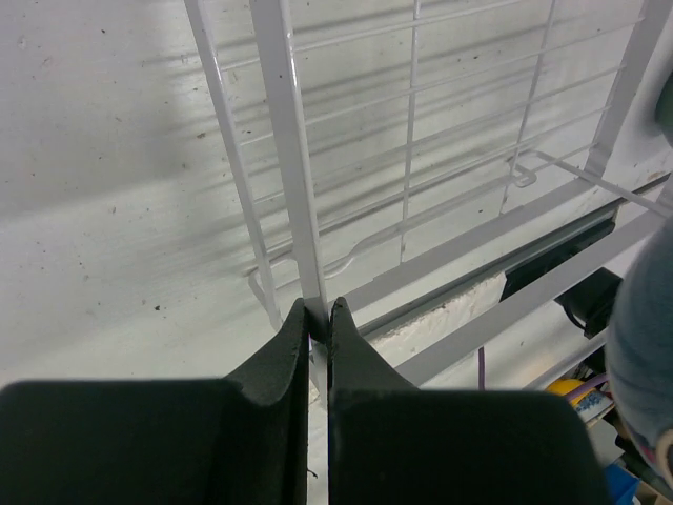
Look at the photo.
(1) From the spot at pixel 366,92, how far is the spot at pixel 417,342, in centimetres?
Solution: 25.5 centimetres.
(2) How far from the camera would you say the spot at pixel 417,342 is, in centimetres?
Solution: 39.4 centimetres.
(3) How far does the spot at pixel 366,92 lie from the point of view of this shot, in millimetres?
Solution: 211 millimetres.
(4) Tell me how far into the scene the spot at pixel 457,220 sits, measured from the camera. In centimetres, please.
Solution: 33.1 centimetres.
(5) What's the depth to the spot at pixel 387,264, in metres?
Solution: 0.309 metres.
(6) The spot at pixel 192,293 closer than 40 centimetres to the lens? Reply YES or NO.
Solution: YES.
